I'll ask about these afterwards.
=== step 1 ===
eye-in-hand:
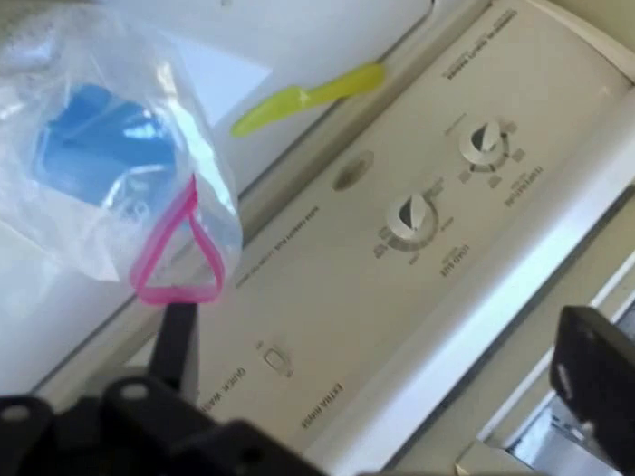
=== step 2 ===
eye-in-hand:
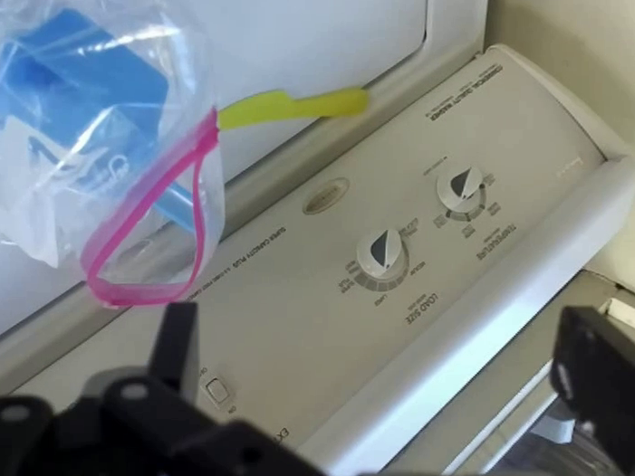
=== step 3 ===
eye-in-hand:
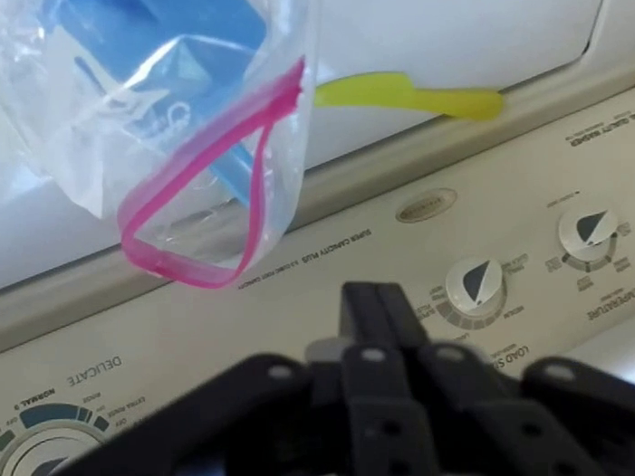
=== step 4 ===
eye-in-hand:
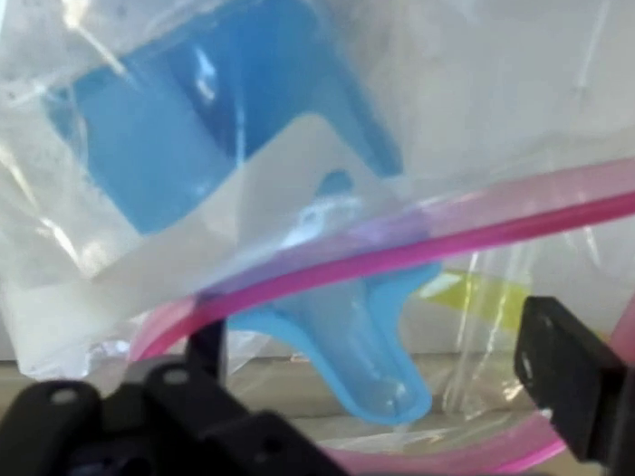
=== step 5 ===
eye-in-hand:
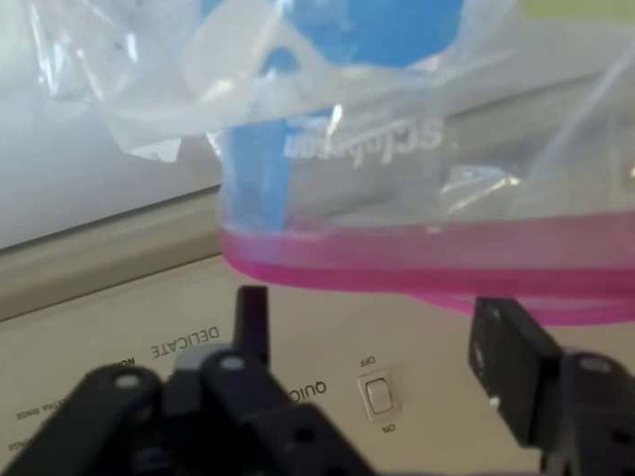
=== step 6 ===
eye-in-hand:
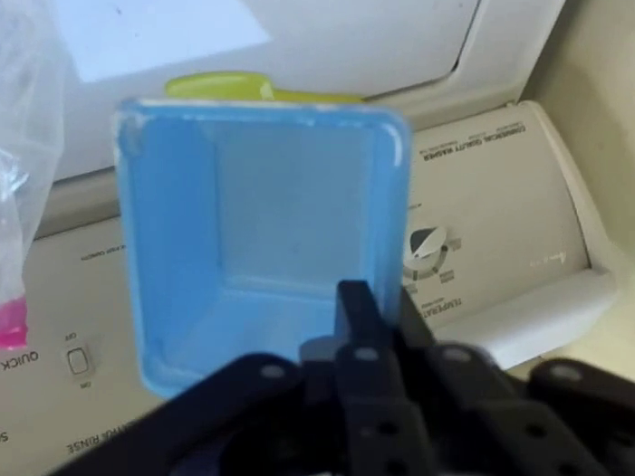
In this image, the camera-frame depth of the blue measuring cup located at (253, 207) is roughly 19.8 centimeters.
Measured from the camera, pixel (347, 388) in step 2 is 47.5 centimeters away.
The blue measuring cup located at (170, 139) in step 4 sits 18.6 centimeters from the camera.
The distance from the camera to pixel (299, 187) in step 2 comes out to 54.1 centimeters.
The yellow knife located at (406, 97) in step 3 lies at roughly 44.3 centimeters from the camera.
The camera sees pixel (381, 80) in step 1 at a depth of 61.2 centimeters.
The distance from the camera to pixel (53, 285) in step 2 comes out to 42.5 centimeters.
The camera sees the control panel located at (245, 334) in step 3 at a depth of 40.6 centimeters.
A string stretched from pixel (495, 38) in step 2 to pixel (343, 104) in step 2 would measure 26.8 centimeters.
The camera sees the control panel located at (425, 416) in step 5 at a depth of 31.8 centimeters.
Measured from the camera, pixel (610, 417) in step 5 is 10.4 centimeters away.
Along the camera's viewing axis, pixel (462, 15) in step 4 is 21.4 centimeters out.
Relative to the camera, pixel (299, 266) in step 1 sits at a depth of 54.7 centimeters.
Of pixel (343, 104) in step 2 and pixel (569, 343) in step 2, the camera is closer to pixel (569, 343) in step 2.
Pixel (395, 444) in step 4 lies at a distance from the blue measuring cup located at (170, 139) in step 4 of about 22.4 centimeters.
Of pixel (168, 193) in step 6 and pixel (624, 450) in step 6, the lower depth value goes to pixel (624, 450) in step 6.
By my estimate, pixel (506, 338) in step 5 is 14.9 centimeters from the camera.
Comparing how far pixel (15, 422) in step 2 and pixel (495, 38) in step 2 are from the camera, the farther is pixel (495, 38) in step 2.
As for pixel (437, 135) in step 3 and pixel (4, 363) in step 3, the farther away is pixel (437, 135) in step 3.
